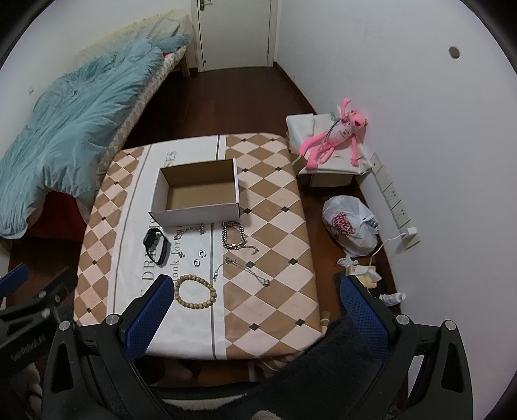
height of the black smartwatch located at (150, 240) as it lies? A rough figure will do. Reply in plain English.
In this pose, the height of the black smartwatch located at (150, 240) is 26 millimeters.
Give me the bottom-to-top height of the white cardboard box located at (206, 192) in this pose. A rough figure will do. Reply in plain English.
The white cardboard box located at (206, 192) rises 70 millimeters from the work surface.
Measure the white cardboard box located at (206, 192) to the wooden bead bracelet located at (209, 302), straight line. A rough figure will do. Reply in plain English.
The white cardboard box located at (206, 192) and the wooden bead bracelet located at (209, 302) sit about 250 millimeters from each other.
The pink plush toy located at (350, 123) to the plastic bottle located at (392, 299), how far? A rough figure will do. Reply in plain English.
The distance separating the pink plush toy located at (350, 123) and the plastic bottle located at (392, 299) is roughly 805 millimeters.
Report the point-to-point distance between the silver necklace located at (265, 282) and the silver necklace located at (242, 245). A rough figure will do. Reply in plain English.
The estimated distance from the silver necklace located at (242, 245) to the silver necklace located at (265, 282) is 91 millimeters.
